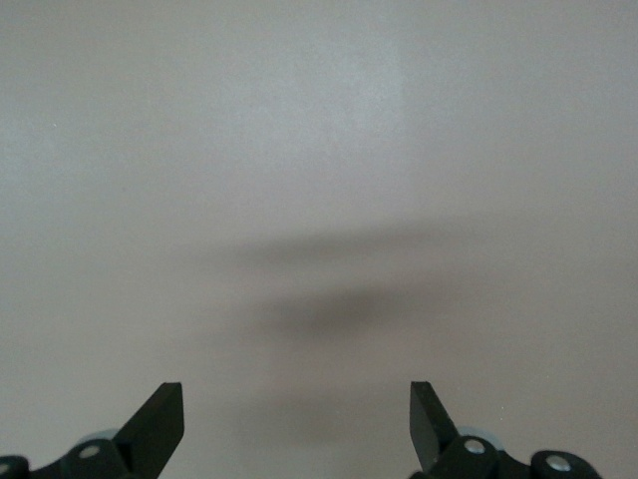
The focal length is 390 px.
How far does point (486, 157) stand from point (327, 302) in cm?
23.9

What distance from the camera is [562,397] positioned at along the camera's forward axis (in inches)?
18.19

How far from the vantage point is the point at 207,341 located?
46.9 centimetres

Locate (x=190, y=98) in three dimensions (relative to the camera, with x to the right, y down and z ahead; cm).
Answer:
(-14.2, -15.7, 41.6)

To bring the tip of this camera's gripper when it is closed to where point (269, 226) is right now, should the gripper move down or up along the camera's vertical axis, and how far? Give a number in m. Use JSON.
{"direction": "up", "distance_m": 0.082}

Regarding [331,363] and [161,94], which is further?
[331,363]

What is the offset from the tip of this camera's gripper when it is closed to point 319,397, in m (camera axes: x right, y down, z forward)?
(0.007, 0.128, 0.312)

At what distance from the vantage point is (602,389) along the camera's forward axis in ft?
1.502

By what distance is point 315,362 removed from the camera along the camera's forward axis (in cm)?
46.8

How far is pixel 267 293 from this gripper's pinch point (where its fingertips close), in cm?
29.5

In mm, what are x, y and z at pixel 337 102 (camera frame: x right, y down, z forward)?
(16, -150, 410)

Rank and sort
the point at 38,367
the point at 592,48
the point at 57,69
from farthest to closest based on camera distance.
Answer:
the point at 38,367 > the point at 57,69 > the point at 592,48

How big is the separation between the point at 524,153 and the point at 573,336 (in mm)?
222

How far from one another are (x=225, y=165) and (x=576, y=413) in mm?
510

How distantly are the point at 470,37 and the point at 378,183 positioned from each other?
17.3cm

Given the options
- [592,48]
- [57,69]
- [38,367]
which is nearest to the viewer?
[592,48]

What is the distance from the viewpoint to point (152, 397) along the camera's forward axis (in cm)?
13.6

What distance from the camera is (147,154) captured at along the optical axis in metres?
0.430

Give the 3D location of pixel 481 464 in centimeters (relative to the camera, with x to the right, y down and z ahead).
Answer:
(4.0, 5.6, 9.6)

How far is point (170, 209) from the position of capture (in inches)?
17.32

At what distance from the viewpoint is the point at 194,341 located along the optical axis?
18.49 inches

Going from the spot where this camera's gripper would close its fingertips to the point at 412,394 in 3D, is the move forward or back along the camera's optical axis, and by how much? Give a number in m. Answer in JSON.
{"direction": "back", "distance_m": 0.023}

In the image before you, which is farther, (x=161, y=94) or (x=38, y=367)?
(x=38, y=367)

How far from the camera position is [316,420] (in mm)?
483

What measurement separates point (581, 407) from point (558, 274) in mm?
172

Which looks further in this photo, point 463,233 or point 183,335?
point 183,335

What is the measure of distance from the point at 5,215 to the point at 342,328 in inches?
16.46
